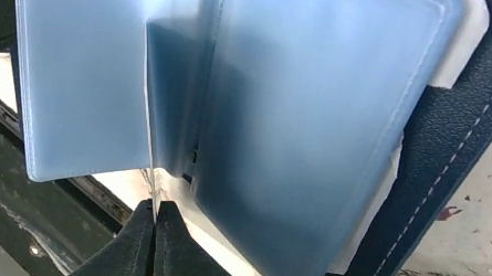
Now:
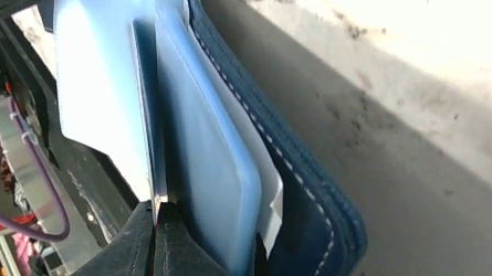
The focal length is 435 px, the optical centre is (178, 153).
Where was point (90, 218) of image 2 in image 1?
[33, 251]
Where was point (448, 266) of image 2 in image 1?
out of view
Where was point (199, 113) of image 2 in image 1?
[321, 19]
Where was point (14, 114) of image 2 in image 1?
out of view
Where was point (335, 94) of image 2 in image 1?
out of view
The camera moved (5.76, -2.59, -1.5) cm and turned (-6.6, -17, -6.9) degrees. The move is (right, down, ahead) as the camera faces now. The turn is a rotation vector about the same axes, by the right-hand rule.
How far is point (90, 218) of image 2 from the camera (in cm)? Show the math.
Same point in image 1: (33, 251)
Lens distortion: small
Corrected for the turn = (33, 251) rotated by (6.6, 17, 6.9) degrees = (161, 186)
Parallax in x = 161 − 90 = 71 px
Pixels from centre = 161 − 178 = -17 px
Depth = (focal length × move right − pixels from centre × move ahead) ÷ parallax = (435 × 5.76 − (-17) × (-1.5)) ÷ 71 = (2505.6 − 25.5) ÷ 71 = 2480.1 ÷ 71 = 34.9 cm
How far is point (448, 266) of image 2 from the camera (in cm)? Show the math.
Same point in image 1: out of view, so can't triangulate
Depth ≈ 8.1 cm
